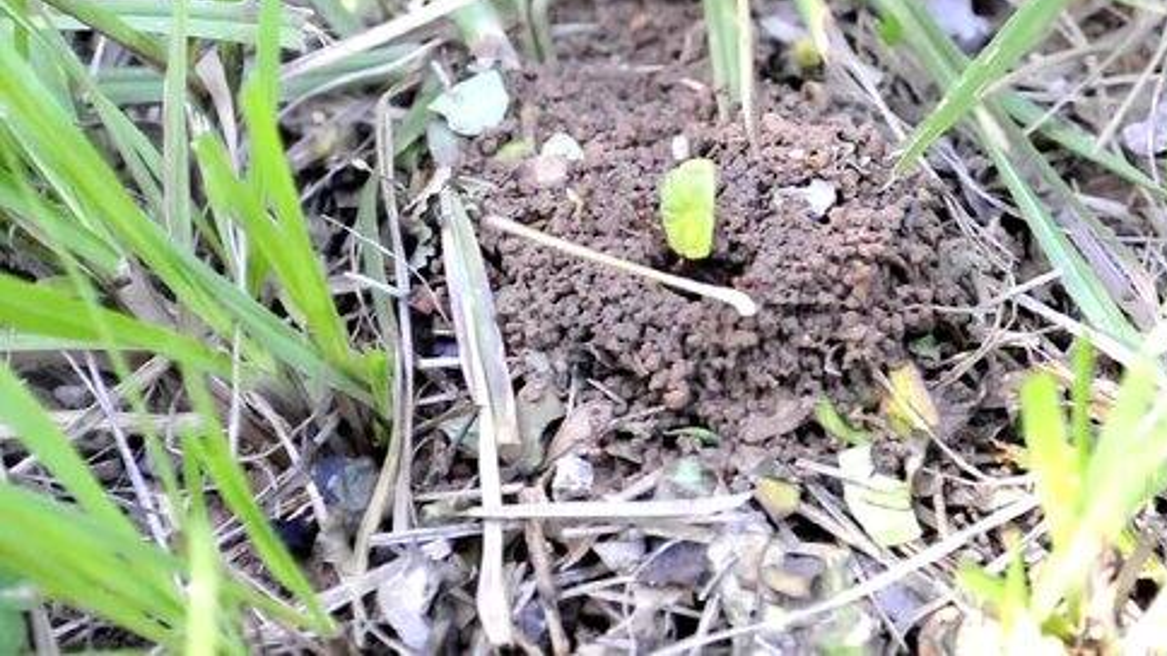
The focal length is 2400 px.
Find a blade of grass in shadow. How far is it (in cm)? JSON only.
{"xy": [249, 507], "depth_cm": 35.8}
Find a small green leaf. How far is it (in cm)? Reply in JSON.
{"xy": [690, 208], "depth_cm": 40.8}
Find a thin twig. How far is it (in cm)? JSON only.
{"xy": [628, 266], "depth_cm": 40.5}
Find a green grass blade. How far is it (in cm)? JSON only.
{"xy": [198, 20], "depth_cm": 41.4}
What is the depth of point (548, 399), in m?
0.406
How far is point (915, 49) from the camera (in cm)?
45.3
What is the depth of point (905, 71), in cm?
45.9
